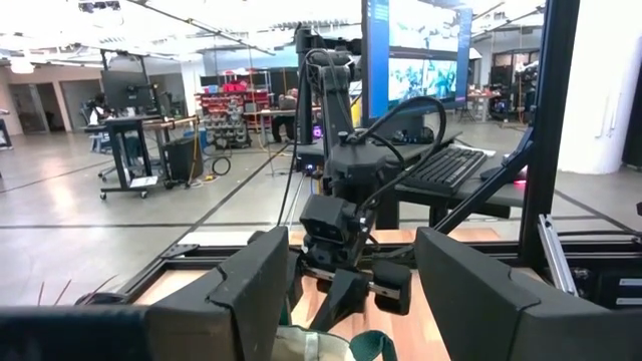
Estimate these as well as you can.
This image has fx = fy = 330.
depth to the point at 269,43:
5.107 meters
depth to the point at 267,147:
5.619 meters
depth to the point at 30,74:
5.119 meters
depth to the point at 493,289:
0.066 meters
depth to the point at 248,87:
5.165 meters
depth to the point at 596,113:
3.296 meters
